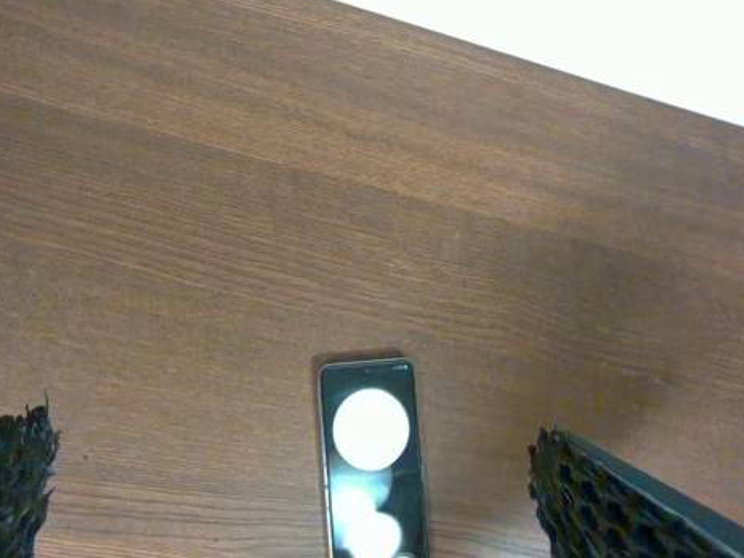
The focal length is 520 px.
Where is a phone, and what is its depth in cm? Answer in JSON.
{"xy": [367, 388], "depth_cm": 37.4}
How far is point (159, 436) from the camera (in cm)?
34.9
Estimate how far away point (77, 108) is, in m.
0.37
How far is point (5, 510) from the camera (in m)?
0.08
